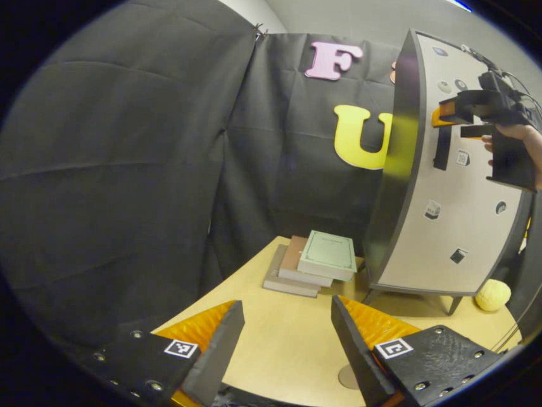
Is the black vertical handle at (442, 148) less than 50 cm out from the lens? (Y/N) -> Y
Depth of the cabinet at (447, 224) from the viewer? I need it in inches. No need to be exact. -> Roughly 14 in
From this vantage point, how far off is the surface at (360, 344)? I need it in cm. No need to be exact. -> Roughly 8 cm
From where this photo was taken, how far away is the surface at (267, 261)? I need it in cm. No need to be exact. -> Roughly 77 cm
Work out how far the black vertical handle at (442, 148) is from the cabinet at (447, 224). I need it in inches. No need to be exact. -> Roughly 8 in
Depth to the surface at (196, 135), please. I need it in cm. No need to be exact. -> Roughly 82 cm
